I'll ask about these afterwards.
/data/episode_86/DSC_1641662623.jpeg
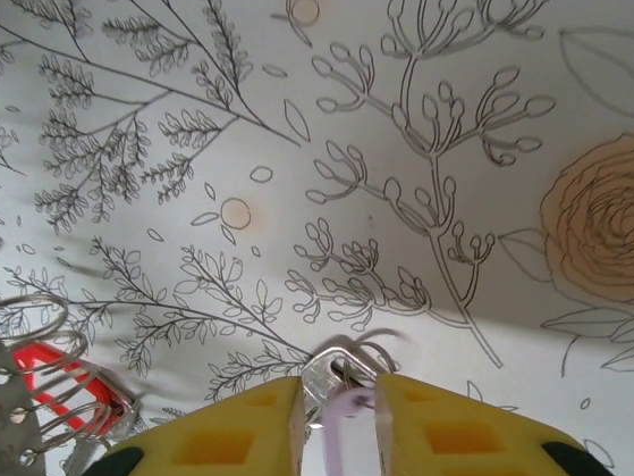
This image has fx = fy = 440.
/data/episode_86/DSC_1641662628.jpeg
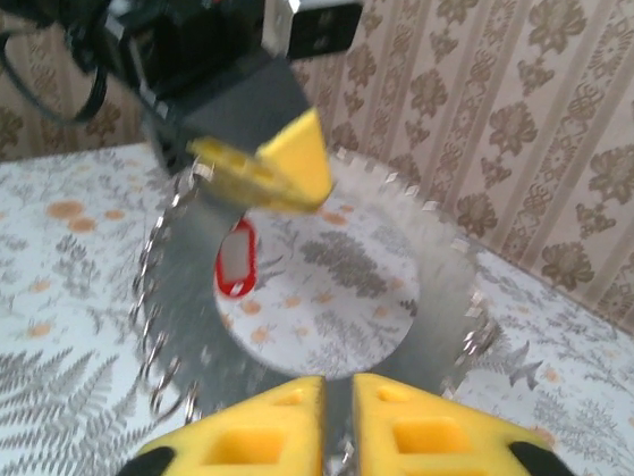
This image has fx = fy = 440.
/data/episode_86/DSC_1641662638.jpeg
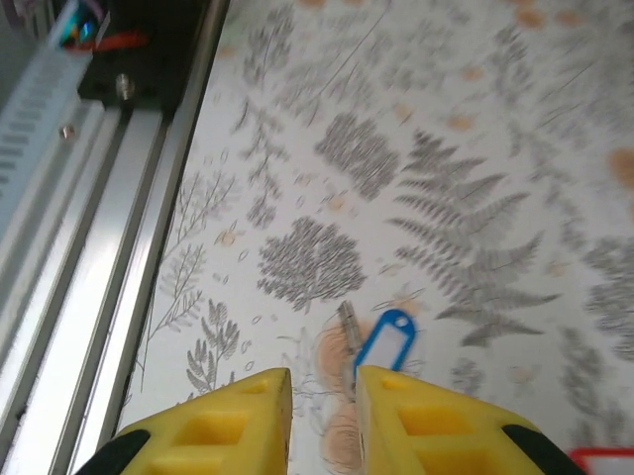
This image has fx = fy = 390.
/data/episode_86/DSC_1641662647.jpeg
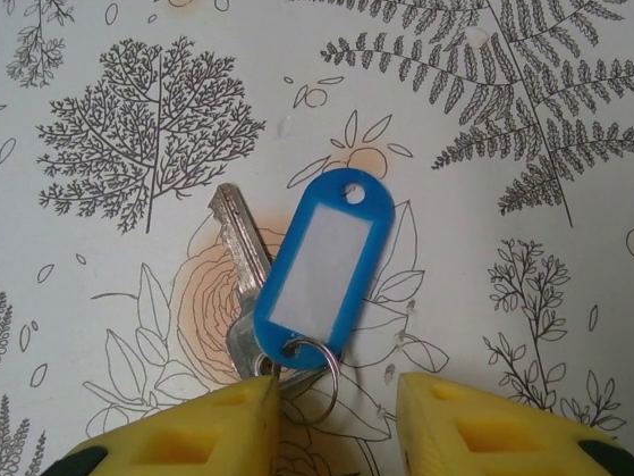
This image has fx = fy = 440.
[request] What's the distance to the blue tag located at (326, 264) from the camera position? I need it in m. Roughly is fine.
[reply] 0.10 m
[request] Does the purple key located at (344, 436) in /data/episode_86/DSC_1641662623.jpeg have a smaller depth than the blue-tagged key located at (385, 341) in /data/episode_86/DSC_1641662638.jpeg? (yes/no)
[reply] yes
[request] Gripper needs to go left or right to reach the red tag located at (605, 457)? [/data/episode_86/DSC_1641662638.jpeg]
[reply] right
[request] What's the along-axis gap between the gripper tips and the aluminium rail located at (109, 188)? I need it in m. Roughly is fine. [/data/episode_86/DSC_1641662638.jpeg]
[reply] 0.17 m
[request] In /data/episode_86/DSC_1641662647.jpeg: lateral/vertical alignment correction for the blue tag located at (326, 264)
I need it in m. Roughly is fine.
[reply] 0.00 m to the left, 0.02 m up
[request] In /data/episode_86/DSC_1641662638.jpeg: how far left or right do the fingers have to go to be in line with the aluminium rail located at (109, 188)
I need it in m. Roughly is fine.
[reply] 0.14 m to the left
